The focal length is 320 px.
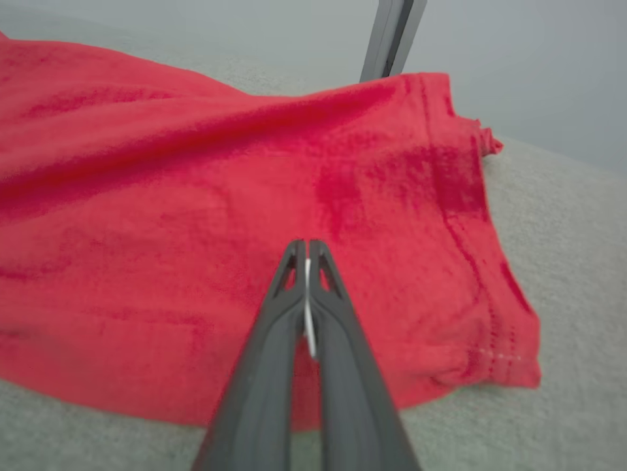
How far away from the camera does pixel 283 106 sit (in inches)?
5.72

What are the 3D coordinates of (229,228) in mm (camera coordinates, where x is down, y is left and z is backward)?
(-3, 33, -122)

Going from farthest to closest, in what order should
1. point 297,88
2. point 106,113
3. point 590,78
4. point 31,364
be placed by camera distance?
point 590,78, point 297,88, point 106,113, point 31,364

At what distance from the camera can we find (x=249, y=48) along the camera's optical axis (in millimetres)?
554

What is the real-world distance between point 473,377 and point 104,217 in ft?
0.466

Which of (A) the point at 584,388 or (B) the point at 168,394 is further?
(A) the point at 584,388

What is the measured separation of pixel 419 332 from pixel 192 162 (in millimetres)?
113

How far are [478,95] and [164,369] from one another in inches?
21.99

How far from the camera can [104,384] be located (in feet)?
0.303

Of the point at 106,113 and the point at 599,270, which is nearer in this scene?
the point at 106,113

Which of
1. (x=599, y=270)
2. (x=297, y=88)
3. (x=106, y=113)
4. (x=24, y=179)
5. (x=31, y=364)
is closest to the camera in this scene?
(x=31, y=364)

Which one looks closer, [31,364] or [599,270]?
[31,364]

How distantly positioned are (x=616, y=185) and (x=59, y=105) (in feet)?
1.207

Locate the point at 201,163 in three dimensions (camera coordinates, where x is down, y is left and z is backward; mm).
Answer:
(-32, 49, -138)

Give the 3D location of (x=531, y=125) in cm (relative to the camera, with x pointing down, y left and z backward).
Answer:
(-17.2, -34.1, -49.0)

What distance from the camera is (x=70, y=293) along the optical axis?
0.339 feet

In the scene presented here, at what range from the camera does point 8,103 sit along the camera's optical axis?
0.439 feet

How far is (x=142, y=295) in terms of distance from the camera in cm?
10.7

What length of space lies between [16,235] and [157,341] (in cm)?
6.5

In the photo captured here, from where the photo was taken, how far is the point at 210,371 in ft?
0.315

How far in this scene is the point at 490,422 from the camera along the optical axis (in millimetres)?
104

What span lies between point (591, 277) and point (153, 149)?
0.708ft

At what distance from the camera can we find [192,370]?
0.316ft
